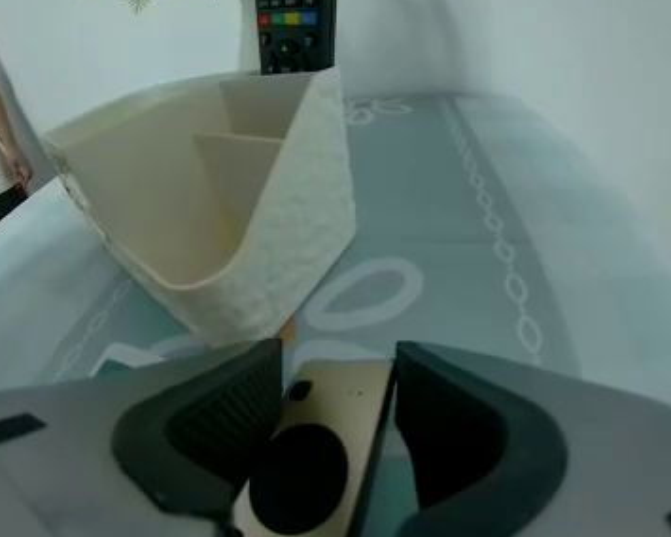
1. Can you measure the black remote near (293, 10) to the cream organizer box near (208, 207)?
Around 11.4 cm
2. I need to know: is the surface at (275, 34) nearer the camera than the cream organizer box near (208, 207) is? Reply YES or NO.
YES
3. Is the distance from the camera to the black remote near (293, 10) smaller than the distance from the camera to the surface at (464, 208)? Reply YES or NO.
YES
4. If I'm looking through this camera, how far away is the surface at (371, 163)?
Around 24.4 cm
5. If you measured straight from the surface at (104, 218) to the surface at (123, 61) with a ruler, what would you get?
Around 61.7 cm
6. What distance is the surface at (499, 318) from the camera at?
Around 12.9 cm
7. Estimate the distance between the camera and the surface at (104, 218).
Around 11.1 cm
